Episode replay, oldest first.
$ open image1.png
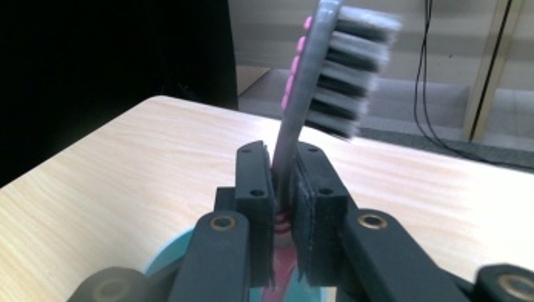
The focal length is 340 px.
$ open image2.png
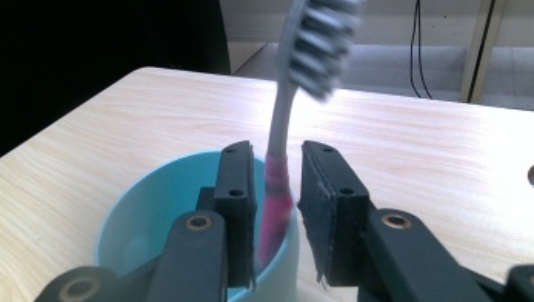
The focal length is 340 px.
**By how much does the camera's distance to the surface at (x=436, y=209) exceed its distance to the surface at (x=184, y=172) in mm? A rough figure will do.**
By about 68 mm.

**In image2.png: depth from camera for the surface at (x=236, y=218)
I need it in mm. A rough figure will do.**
The depth is 77 mm.

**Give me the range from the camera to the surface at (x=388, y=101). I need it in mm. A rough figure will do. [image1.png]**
Around 1667 mm.

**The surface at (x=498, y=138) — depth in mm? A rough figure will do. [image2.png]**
The depth is 287 mm.

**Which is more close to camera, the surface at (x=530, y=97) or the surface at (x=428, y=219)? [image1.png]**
Going with the surface at (x=428, y=219).

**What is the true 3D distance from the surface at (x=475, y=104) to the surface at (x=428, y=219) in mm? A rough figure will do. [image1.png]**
Just about 1218 mm.

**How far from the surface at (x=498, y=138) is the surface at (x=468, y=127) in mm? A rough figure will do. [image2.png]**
About 25 mm, straight-line.

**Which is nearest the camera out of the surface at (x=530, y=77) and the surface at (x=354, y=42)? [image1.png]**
The nearer one is the surface at (x=354, y=42).

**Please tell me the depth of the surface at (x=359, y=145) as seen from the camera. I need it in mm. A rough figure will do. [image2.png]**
Close to 310 mm.

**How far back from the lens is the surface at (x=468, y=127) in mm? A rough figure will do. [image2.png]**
Somewhere near 304 mm.

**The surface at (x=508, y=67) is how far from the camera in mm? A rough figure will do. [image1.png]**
Looks like 1174 mm.

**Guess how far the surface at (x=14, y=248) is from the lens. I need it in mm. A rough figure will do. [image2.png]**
The camera is 282 mm from the surface at (x=14, y=248).

